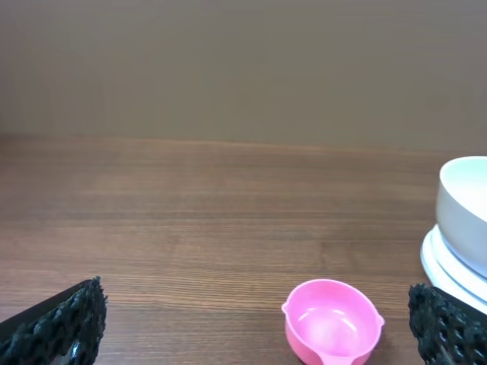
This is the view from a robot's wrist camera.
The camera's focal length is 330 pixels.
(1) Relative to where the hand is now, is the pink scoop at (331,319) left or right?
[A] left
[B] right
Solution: B
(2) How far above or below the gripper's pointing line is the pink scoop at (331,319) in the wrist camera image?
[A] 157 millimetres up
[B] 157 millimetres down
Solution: B
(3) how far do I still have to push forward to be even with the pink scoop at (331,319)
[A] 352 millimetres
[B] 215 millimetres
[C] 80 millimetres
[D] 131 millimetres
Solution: D
